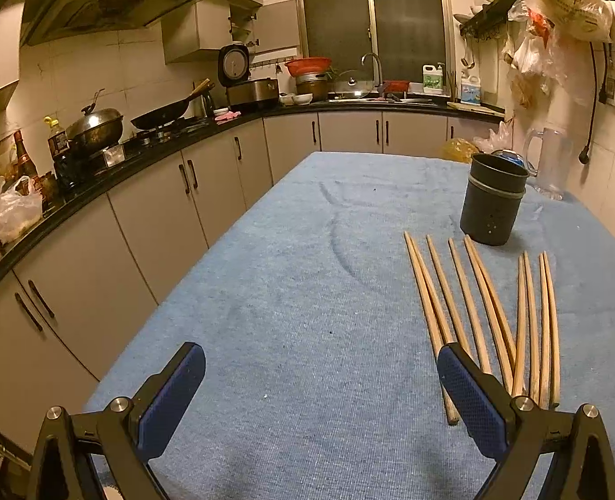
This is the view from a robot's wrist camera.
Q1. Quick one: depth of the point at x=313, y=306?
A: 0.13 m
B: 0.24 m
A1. B: 0.24 m

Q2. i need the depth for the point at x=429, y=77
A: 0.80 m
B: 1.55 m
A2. B: 1.55 m

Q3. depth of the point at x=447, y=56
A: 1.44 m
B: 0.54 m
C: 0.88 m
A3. A: 1.44 m

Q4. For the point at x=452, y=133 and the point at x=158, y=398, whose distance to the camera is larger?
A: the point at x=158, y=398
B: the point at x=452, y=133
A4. B: the point at x=452, y=133

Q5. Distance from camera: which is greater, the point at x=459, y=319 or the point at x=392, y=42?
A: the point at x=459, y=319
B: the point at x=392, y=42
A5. B: the point at x=392, y=42

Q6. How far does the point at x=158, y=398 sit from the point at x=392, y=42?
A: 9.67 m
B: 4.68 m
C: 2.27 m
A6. C: 2.27 m

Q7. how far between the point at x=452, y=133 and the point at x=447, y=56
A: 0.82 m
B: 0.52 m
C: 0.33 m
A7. A: 0.82 m

